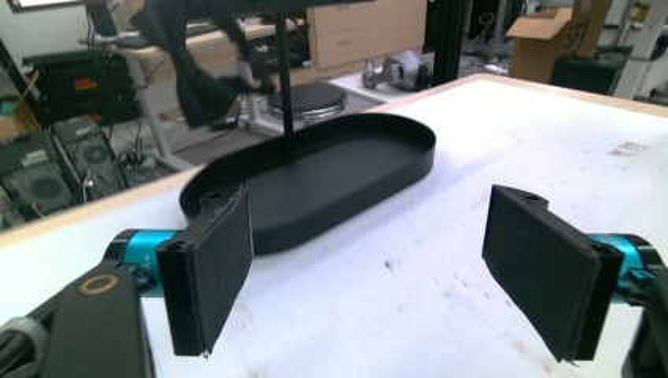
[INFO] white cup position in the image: not in view
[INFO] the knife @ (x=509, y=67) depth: not in view
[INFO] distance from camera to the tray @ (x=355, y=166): 41.3 centimetres
